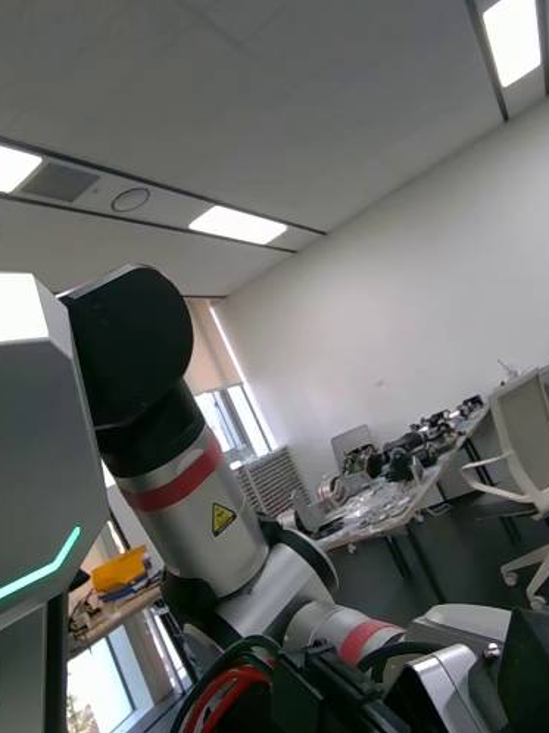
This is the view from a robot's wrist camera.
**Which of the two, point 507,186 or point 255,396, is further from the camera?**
Point 255,396.

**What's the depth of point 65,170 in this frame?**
2.65 m.

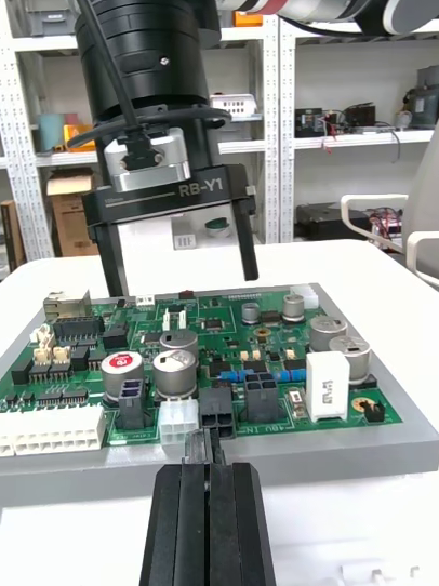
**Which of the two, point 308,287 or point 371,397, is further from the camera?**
Point 308,287.

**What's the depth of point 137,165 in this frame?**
0.20 m.

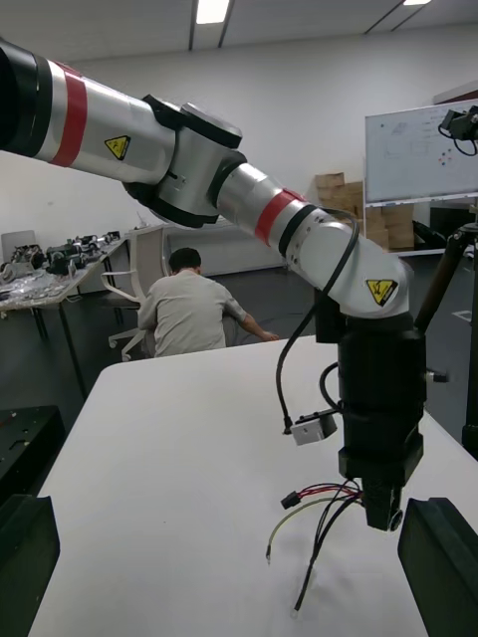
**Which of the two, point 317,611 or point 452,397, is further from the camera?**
Point 452,397.

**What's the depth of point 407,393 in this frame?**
0.36 m.

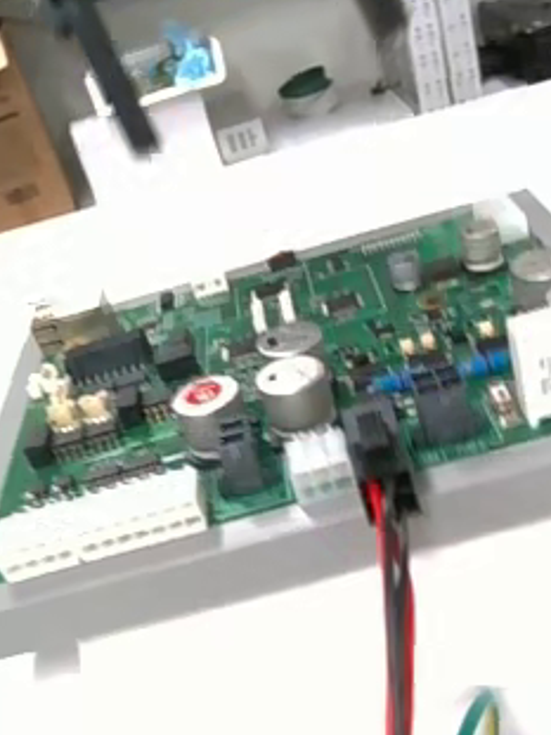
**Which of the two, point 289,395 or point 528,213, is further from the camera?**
Point 528,213.

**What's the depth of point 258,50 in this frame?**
2.66 m.

